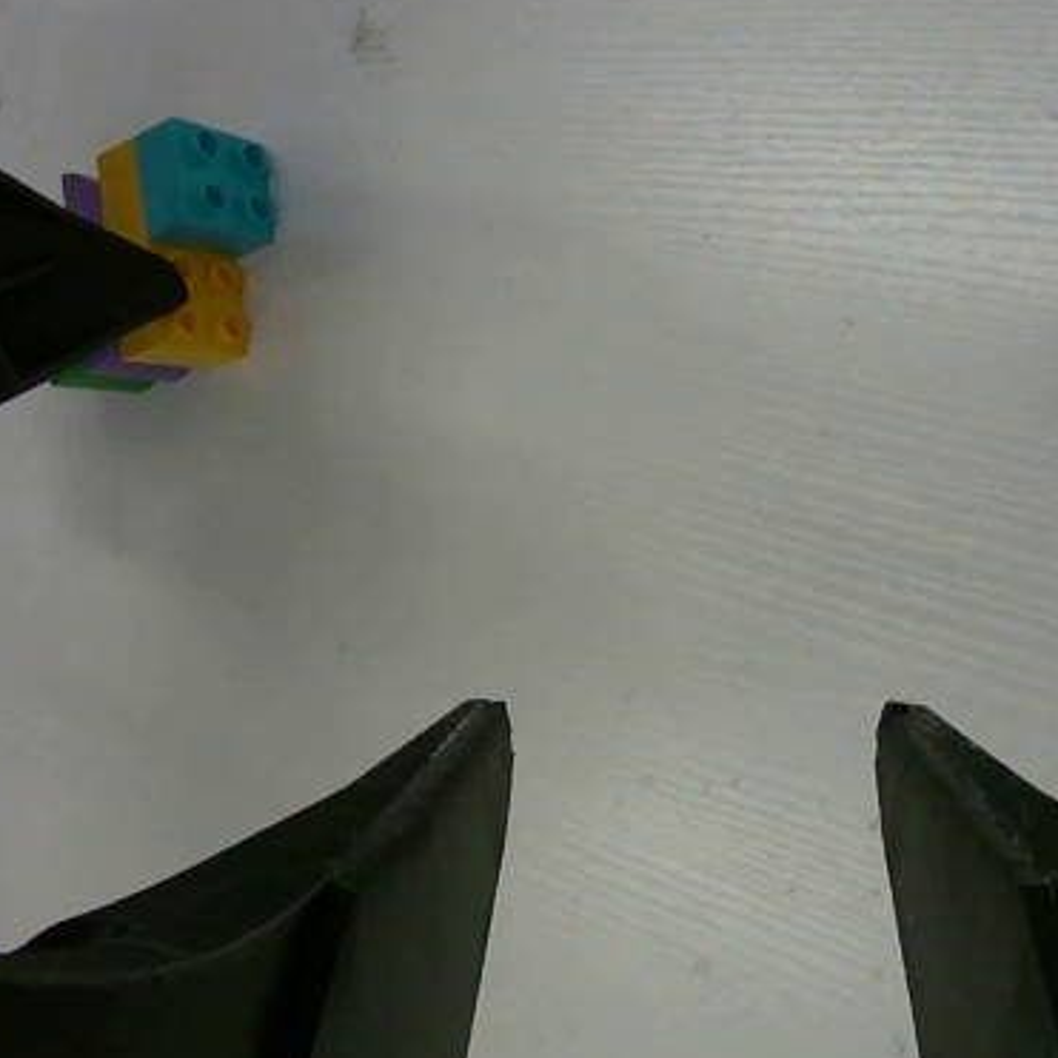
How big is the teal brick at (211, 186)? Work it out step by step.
Actual span ≈ 3.7 cm
Opposite edges: (142, 192), (272, 181)
Span in the image = sqrt((272 - 142)^2 + (192 - 181)^2) = 130 px
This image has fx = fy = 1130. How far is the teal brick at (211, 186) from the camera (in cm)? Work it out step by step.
Distance = focal length * actual span / span in the image = 1130 * 3.7 / 130 = 32.2 cm
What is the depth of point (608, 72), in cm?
28.2
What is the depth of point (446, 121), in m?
0.309
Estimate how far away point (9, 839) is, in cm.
44.0
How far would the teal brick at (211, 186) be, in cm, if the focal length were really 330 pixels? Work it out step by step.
Distance = focal length * actual span / span in the image = 330 * 3.7 / 130 = 9.4 cm
